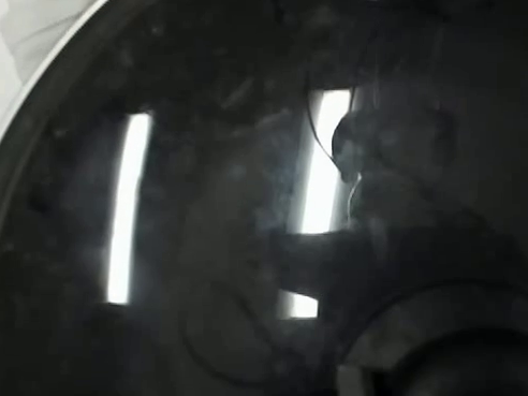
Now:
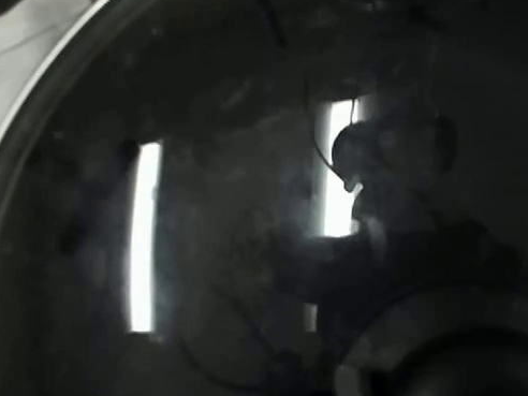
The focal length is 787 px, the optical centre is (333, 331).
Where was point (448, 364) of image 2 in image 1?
moved
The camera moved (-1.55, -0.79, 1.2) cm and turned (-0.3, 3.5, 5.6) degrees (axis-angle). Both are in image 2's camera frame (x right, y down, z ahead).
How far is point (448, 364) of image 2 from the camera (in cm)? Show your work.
Match in image 1: it moved, so can't triangulate
Estimated depth ≈ 15.2 cm
